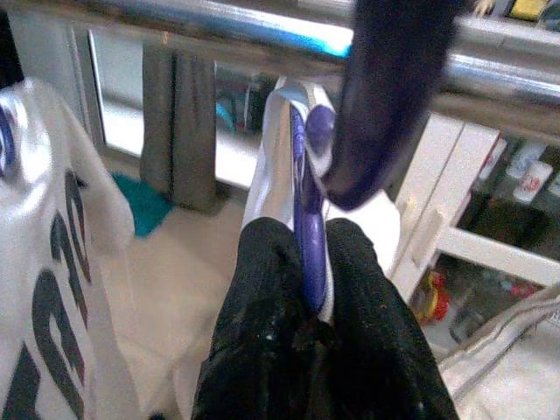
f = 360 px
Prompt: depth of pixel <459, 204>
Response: 688 mm.

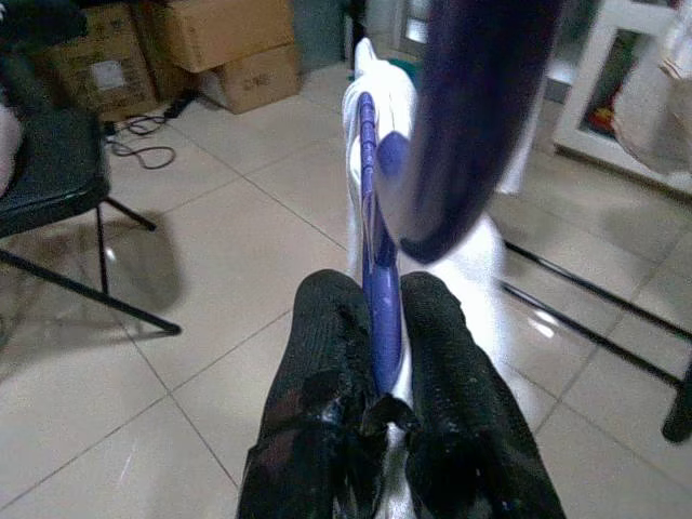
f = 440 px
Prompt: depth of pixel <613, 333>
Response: 912 mm.

